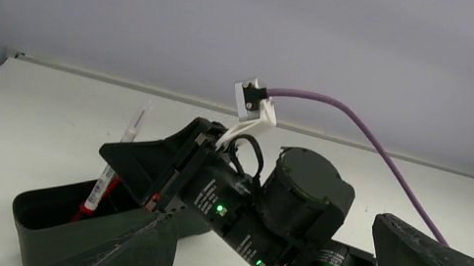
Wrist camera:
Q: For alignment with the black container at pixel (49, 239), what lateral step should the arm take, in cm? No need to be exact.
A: Relative to the jaws, the side-to-side position of the black container at pixel (49, 239) is 23 cm to the left.
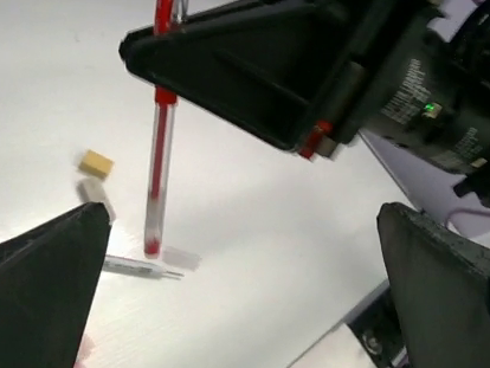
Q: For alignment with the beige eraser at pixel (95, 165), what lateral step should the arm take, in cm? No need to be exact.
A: Relative to the jaws, the side-to-side position of the beige eraser at pixel (95, 165) is 18 cm to the left.
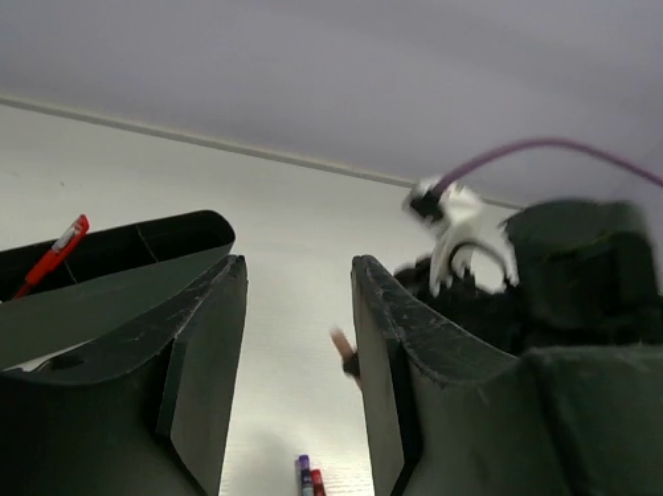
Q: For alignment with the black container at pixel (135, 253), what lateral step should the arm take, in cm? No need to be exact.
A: Relative to the jaws, the side-to-side position of the black container at pixel (135, 253) is 16 cm to the left.
